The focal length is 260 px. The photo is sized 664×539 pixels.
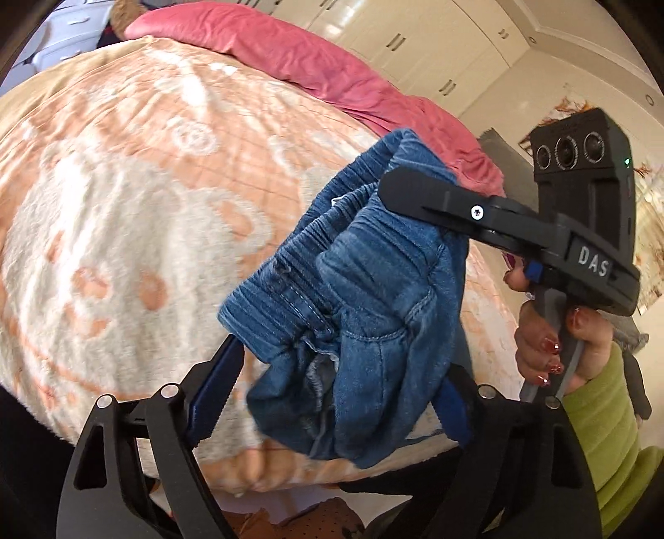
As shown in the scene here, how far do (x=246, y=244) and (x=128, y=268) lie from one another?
0.096m

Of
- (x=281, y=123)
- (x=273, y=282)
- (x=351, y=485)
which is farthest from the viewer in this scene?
(x=351, y=485)

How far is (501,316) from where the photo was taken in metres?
0.513

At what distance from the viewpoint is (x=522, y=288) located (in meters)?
0.130

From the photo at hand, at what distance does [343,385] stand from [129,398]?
0.117m

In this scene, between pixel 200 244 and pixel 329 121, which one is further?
pixel 329 121

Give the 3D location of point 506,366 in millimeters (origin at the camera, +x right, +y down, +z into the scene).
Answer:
(338, 177, 377)

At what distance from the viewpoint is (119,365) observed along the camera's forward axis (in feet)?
0.322

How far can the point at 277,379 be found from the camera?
114 millimetres

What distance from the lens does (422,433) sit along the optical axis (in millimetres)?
189

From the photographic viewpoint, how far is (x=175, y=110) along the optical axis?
230mm

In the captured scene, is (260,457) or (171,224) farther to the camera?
(171,224)

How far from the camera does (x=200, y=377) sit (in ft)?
0.259

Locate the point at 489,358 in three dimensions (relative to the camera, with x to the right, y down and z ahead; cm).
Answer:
(26.7, 14.1, 35.0)

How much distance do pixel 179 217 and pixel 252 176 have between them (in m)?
0.112

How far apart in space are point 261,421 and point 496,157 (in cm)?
230.8

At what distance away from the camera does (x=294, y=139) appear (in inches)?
14.52

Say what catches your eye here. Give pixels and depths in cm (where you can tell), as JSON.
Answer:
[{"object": "pants", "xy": [357, 290], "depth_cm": 9.5}, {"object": "pink quilt", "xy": [332, 71], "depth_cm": 62.2}, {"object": "bed blanket", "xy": [125, 207], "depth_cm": 13.6}, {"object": "green sleeve", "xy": [610, 435]}]
